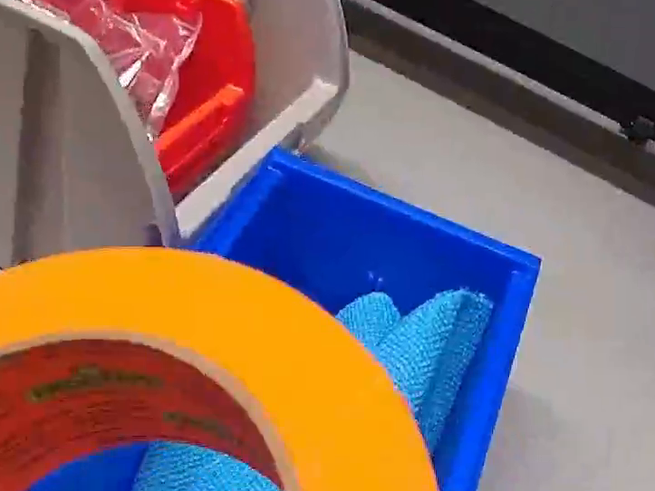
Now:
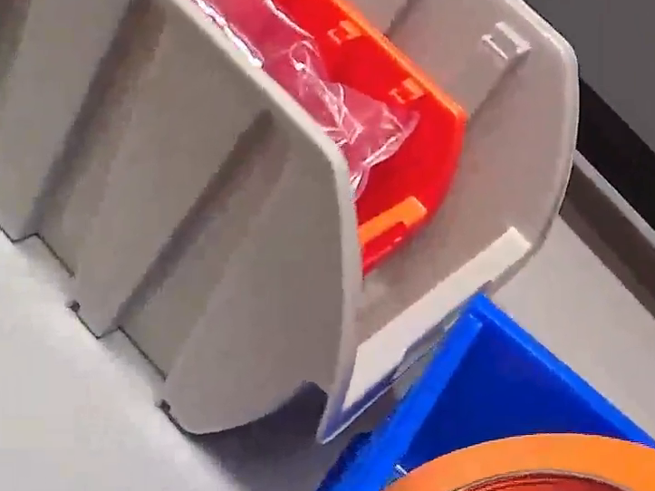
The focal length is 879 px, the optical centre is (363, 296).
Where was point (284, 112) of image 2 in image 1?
[39, 25]
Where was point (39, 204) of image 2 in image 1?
out of view
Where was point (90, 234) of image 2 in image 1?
out of view
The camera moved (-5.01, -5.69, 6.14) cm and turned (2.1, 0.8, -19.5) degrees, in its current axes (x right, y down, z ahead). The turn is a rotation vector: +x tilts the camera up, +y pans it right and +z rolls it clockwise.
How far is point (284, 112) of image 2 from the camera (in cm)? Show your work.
In image 1: (39, 25)
Lens distortion: small
Without the rotation = (39, 25) rotated by (-2.1, -0.8, 19.5) degrees = (132, -35)
Shift in x = 132 - 284 = -152 px
Pixels from centre = 132 - 363 = -231 px
Depth = (focal length * move right - pixels from centre * move ahead) / shift = (879 * (-5.01) - (-231) * 6.14) / (-152) = (-4403.79 - (-1418.34)) / (-152) = -2985.45 / (-152) = 19.6 cm
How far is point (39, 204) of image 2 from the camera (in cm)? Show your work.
In image 1: out of view, so can't triangulate
Depth by eye ~ 27.5 cm
